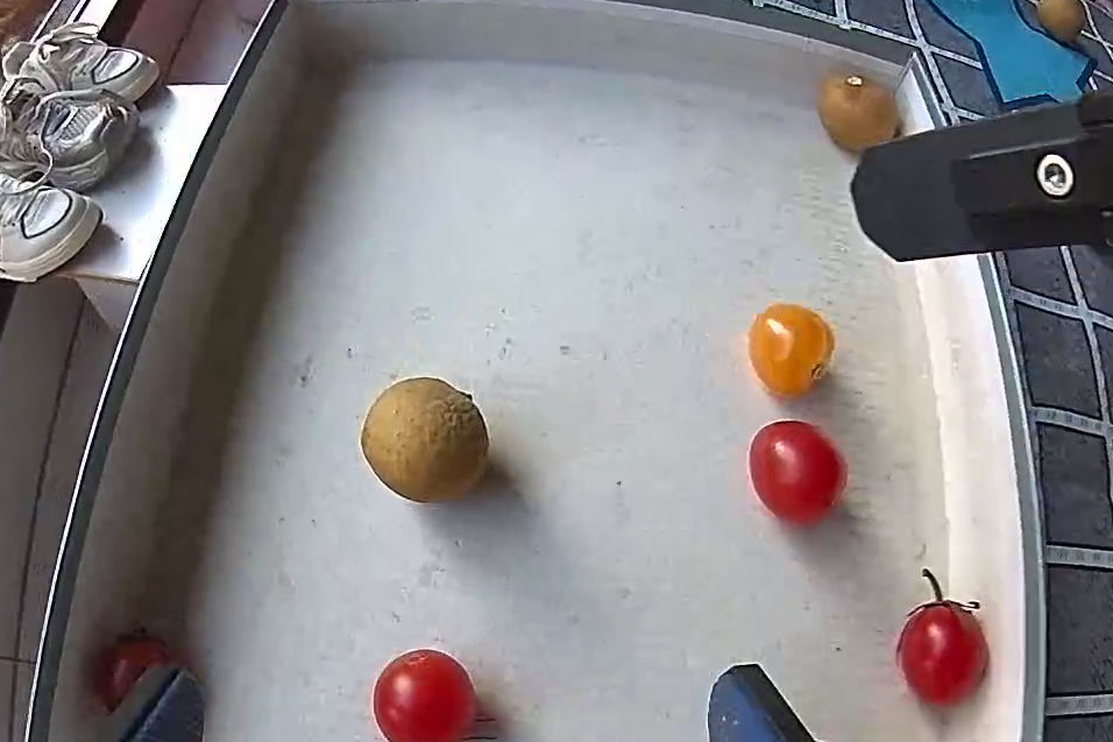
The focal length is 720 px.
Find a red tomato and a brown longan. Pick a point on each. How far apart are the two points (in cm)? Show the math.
Red tomato: pixel (423, 702), depth ≈ 13.4 cm
Brown longan: pixel (423, 440), depth ≈ 14.3 cm
Offset across the image ≈ 5.1 cm
Depth offset = 14.3 - 13.4 = 0.9 cm
Straight-line distance = √(offset across the image² + depth offset²) = √(5.1² + 0.9²) = 5.2 cm
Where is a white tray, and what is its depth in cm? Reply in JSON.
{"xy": [263, 65], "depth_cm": 18.5}
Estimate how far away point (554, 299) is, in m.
0.179
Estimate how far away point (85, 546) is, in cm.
13.7
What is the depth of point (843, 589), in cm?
15.1
